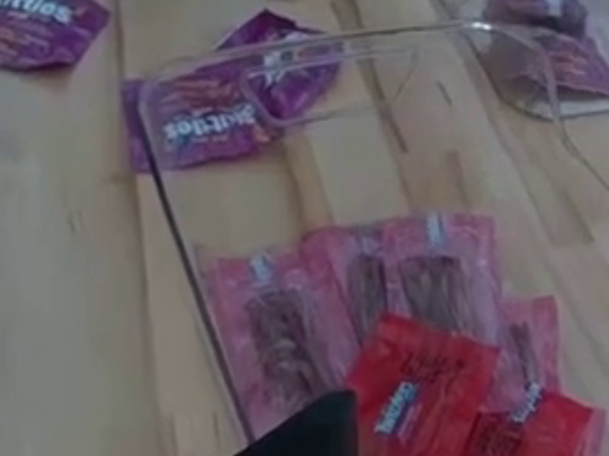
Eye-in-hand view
I need to know: is pixel (213, 327) nearer the camera than pixel (339, 162) is? (yes/no) Answer: Yes
I need to know: is pixel (88, 106) nearer the camera than pixel (381, 323) is? (yes/no) Answer: No
Range to pixel (303, 191) in cm? Leave out the unit. Answer: 39.0
Depth of pixel (303, 233) from the viewer in cm? Leave out the unit. Answer: 37.0
Quick one: depth of pixel (92, 291) in cm? Leave out the unit. Answer: 34.1
What is the direct line distance between pixel (92, 291) and pixel (339, 162) in cm? Leave out the unit. Answer: 14.5
Estimate the true distance between pixel (88, 106) and pixel (303, 233). I need it in cm. Leave out the unit. Answer: 14.5
